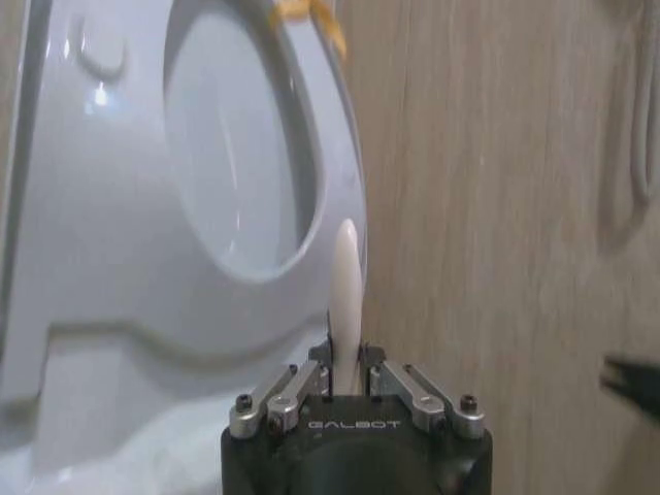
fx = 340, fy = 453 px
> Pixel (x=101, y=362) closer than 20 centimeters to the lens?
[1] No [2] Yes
1
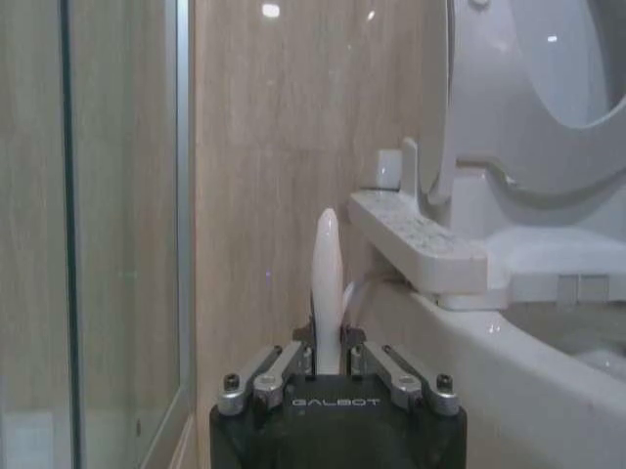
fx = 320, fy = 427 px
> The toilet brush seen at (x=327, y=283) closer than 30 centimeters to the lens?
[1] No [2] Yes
2
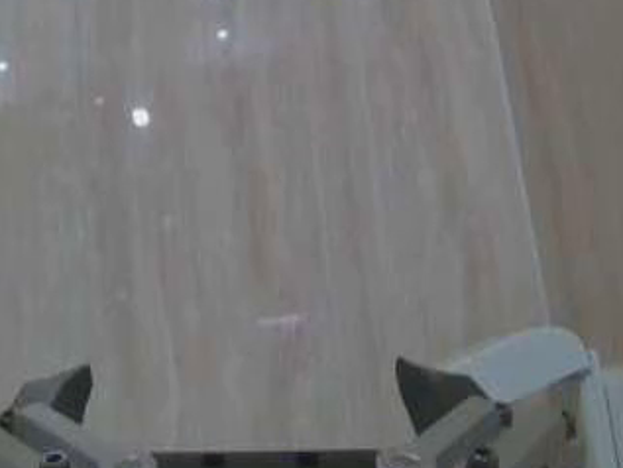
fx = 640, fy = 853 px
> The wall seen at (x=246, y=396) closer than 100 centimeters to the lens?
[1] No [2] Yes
2
